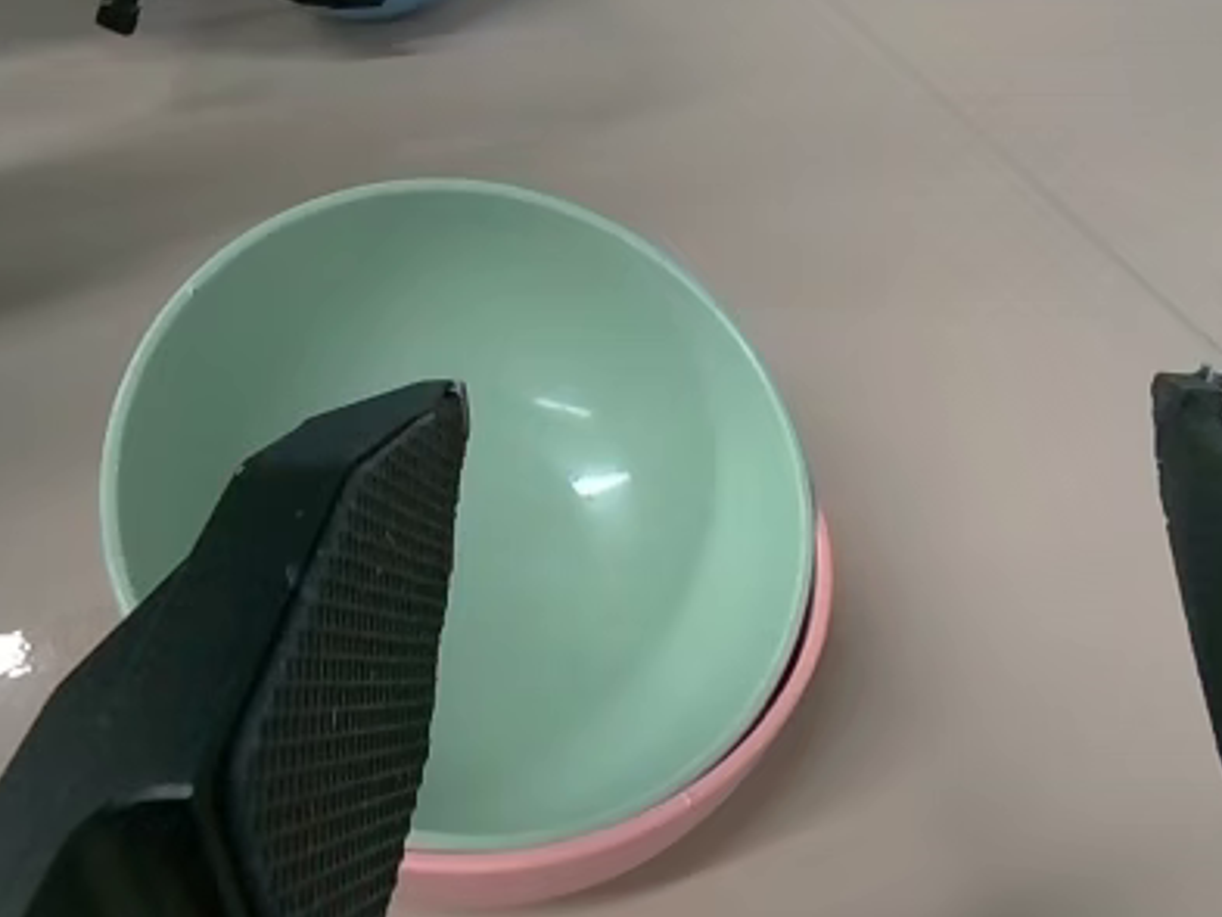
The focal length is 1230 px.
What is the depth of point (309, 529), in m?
0.072
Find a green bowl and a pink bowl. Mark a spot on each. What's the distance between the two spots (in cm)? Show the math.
Green bowl: pixel (635, 498), depth ≈ 27.7 cm
Pink bowl: pixel (586, 859), depth ≈ 19.6 cm
Gap across the image ≈ 4.4 cm
Depth gap = 27.7 - 19.6 = 8.1 cm
Distance = √(gap across the image² + depth gap²) = √(4.4² + 8.1²) = 9.2 cm
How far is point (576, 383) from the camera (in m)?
0.281
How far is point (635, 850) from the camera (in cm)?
20.2
